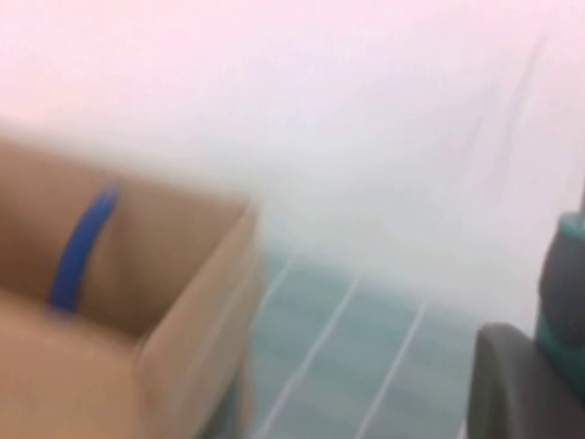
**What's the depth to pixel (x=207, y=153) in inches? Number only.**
22

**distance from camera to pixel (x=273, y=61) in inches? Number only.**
20

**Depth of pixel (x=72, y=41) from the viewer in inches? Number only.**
22

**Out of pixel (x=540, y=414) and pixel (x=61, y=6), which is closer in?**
pixel (x=540, y=414)

